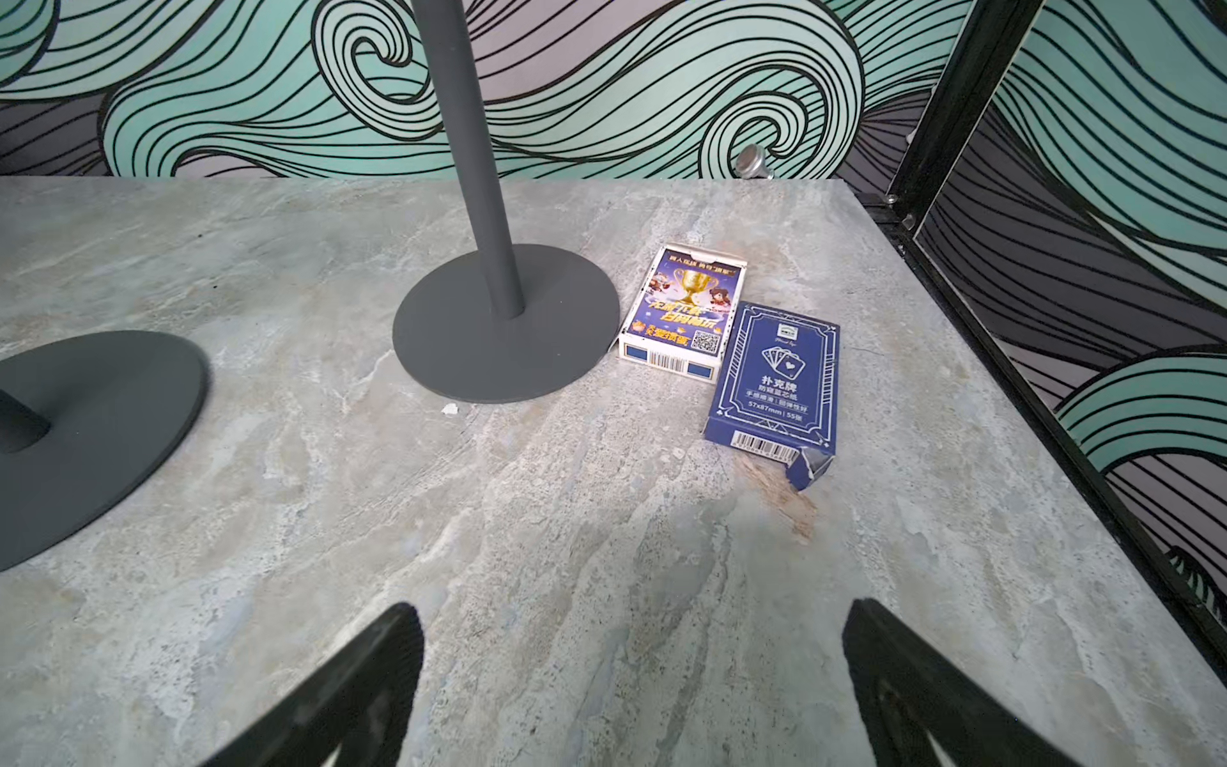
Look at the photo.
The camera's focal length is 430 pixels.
Prompt: Let me know whether the blue box at (777, 387) exceeds 30mm in width.
a: No
b: Yes
Response: b

